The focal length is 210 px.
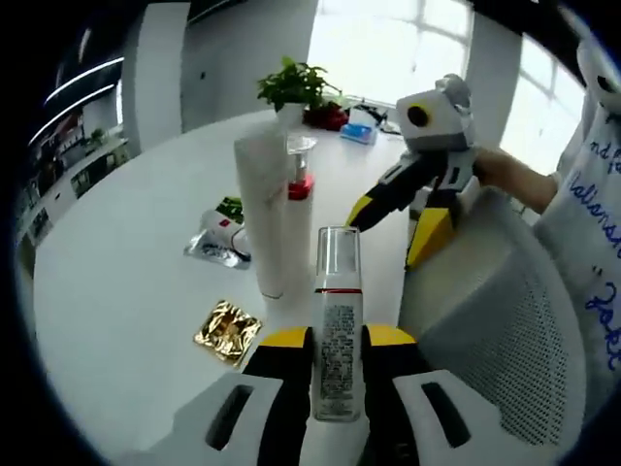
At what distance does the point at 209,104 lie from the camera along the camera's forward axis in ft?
6.57

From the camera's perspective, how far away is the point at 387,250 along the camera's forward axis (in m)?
0.32

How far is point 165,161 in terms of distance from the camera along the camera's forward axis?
52.0 centimetres

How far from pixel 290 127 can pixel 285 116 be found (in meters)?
0.07

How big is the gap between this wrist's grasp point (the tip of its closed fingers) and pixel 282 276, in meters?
0.07

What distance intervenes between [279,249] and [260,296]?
101mm

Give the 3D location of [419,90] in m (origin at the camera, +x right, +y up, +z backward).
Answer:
(0.966, 1.589, -1.628)

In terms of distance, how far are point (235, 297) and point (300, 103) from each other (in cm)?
93.0

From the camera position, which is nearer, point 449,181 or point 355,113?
point 449,181

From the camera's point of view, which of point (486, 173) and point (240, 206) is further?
point (240, 206)

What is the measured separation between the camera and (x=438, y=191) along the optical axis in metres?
0.15

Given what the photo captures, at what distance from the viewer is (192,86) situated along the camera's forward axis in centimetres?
179.1

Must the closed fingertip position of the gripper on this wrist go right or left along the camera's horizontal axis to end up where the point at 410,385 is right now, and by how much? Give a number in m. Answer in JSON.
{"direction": "right", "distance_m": 0.030}

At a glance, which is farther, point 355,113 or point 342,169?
point 355,113

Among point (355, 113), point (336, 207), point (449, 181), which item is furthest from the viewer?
point (355, 113)

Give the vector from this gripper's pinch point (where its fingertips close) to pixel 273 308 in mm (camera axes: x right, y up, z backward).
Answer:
(-63, -30, -100)

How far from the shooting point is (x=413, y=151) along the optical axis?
0.20 metres

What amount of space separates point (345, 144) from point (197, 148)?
588 mm

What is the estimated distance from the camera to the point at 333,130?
2.946 feet

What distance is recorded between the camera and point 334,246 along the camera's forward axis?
0.416 feet

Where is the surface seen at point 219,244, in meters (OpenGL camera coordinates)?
(-0.167, -0.008, -0.281)

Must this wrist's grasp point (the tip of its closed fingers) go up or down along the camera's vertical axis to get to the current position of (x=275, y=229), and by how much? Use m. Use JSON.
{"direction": "up", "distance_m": 0.057}

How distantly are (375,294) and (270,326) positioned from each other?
0.446 ft

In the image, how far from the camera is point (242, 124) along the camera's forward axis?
928mm

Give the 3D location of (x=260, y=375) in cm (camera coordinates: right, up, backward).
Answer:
(-2.6, -5.2, -6.3)

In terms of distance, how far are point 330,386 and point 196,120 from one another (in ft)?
10.94

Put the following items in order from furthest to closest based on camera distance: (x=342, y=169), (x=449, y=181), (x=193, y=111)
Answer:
(x=193, y=111)
(x=342, y=169)
(x=449, y=181)
